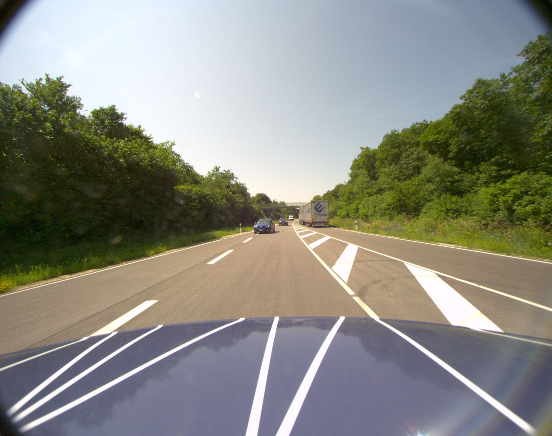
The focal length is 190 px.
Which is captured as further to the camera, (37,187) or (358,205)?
(358,205)

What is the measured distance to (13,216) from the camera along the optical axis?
27.7 feet

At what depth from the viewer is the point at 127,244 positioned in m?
12.2

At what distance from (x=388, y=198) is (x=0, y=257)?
103 ft

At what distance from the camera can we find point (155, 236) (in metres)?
14.4

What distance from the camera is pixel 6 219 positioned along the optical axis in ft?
26.9

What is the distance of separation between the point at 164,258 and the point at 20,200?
694cm

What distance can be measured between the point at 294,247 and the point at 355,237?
622 centimetres

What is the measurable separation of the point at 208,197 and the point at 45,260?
15.0m

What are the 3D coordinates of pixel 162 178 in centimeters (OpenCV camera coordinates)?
(-902, -327, 1530)

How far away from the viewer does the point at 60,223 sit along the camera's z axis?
9.89 m

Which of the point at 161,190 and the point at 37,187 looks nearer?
the point at 37,187

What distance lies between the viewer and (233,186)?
1460 inches

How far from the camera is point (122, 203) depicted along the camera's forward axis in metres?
12.6

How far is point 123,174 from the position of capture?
1232 centimetres

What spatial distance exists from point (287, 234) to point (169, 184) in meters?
11.5

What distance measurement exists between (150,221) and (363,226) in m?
22.1

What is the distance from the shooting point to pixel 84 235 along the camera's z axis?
10.9 metres

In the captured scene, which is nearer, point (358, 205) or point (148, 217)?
point (148, 217)

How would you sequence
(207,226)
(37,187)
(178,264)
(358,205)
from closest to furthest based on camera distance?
(178,264) < (37,187) < (207,226) < (358,205)

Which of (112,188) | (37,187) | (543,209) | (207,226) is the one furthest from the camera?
(207,226)

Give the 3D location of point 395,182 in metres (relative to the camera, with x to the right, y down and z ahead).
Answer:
(17.46, -5.54, 28.67)

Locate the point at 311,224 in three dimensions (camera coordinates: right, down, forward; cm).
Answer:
(521, 71, 2955)
